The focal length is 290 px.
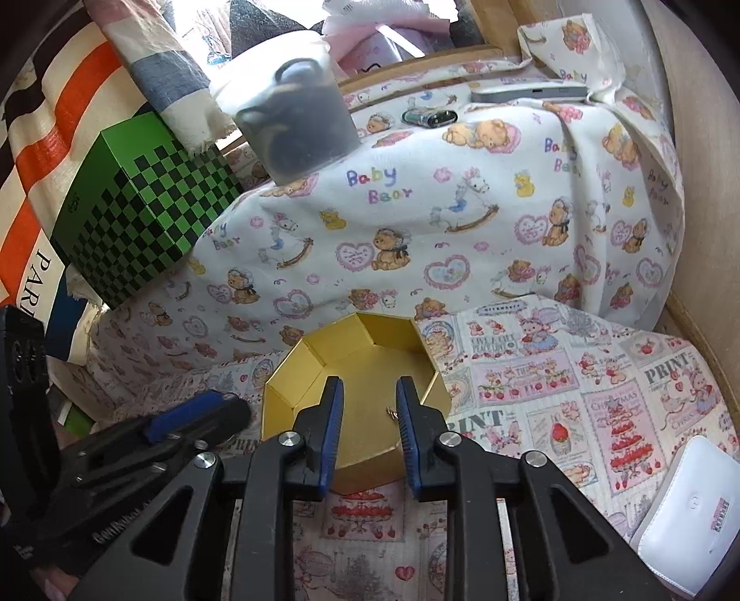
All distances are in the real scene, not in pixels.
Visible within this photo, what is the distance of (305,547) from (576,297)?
0.291 metres

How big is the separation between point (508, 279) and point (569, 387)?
100 mm

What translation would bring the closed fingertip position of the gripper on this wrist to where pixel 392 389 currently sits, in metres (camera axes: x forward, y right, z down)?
(0.071, 0.015, 0.020)

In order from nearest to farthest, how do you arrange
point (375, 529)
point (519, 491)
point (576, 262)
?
1. point (519, 491)
2. point (375, 529)
3. point (576, 262)

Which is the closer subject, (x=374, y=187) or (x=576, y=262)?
(x=374, y=187)

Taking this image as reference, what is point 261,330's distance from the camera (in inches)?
10.59

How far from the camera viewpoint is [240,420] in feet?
0.449

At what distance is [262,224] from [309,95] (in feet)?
0.326

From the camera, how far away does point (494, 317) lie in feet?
0.701

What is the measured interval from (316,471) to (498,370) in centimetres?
14.9

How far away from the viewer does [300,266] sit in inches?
8.55

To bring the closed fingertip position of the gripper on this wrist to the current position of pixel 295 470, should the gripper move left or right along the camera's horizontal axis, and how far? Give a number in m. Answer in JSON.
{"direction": "left", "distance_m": 0.021}

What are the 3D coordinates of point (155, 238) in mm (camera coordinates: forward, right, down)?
(170, -169, -58)

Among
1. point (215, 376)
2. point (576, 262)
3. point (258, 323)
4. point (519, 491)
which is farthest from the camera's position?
point (215, 376)

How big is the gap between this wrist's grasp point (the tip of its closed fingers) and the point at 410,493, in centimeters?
7.4

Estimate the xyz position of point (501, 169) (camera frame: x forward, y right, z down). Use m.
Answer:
(0.148, 0.081, -0.088)

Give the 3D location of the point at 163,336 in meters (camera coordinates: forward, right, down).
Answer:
(0.286, -0.258, 0.031)

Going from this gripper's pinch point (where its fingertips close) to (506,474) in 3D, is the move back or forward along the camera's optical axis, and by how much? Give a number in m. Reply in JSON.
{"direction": "back", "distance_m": 0.065}

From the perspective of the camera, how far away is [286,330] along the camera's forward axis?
10.42 inches

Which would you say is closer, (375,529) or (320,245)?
(375,529)

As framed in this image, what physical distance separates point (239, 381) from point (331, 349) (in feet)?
0.406

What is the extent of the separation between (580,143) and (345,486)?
256 mm

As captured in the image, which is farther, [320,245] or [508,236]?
[320,245]

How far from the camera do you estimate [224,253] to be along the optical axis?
0.208 meters

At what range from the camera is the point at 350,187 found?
165 mm

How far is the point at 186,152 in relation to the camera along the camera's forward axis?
0.625 ft

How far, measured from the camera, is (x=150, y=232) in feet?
0.546
